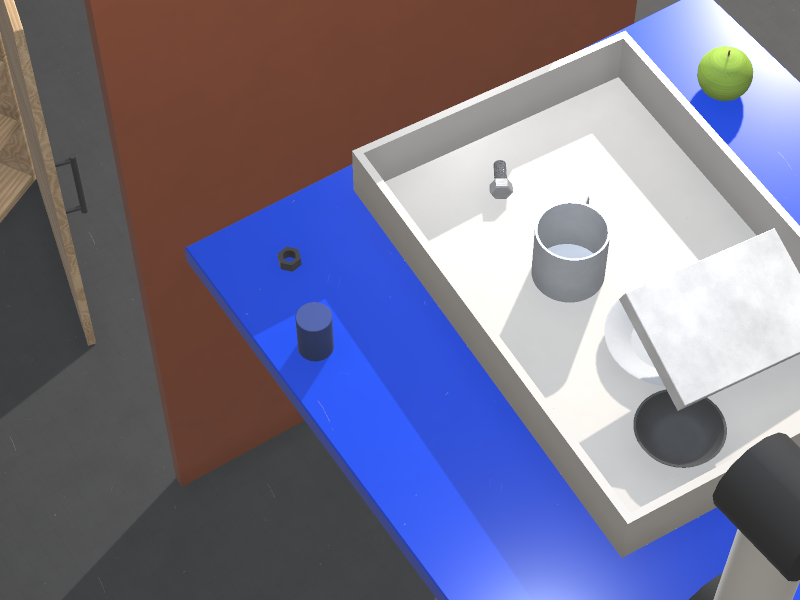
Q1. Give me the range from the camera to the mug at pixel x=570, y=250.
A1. approximately 2.35 m

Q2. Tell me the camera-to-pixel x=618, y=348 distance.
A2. approximately 2.26 m

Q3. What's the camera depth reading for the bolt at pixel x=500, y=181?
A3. approximately 2.39 m

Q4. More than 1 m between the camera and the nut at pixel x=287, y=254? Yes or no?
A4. yes

